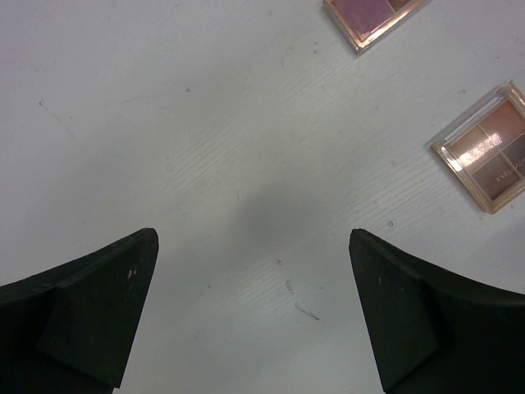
To center the gripper on the multicoloured square palette at 365,20, go left or right?
A: left B: right
-> B
What's the approach-axis offset to the multicoloured square palette at 365,20 from the fingertips?
A: 10.1 cm B: 16.4 cm
-> B
